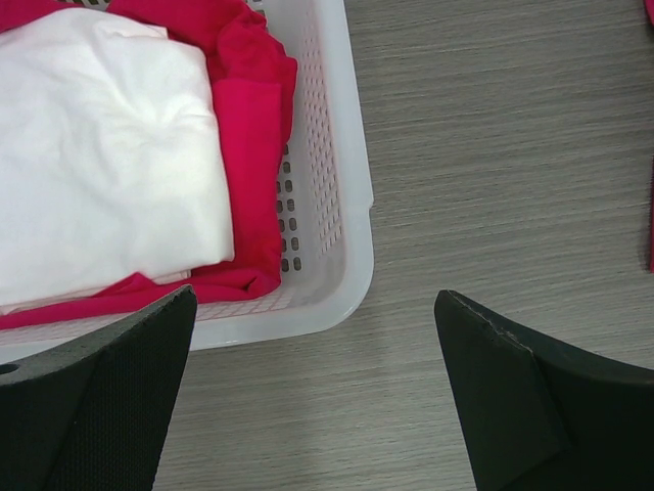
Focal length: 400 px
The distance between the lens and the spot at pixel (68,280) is 26.8 cm.
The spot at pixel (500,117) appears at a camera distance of 33.2 cm.
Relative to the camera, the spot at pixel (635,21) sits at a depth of 34.7 cm.
